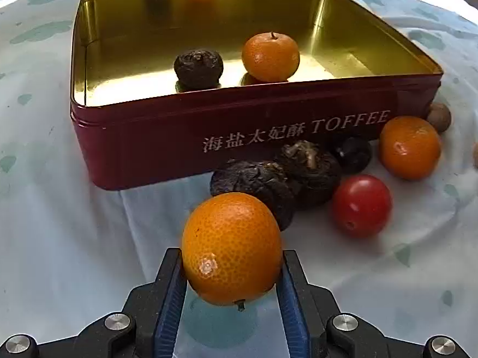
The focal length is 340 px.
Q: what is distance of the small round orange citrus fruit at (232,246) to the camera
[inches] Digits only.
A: 4.0
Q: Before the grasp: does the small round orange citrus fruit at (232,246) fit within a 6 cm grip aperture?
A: yes
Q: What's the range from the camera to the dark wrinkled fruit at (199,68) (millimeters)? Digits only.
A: 215
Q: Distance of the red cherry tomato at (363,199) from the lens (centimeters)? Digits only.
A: 14.4
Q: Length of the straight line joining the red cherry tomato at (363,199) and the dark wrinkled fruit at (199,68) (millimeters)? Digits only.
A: 135
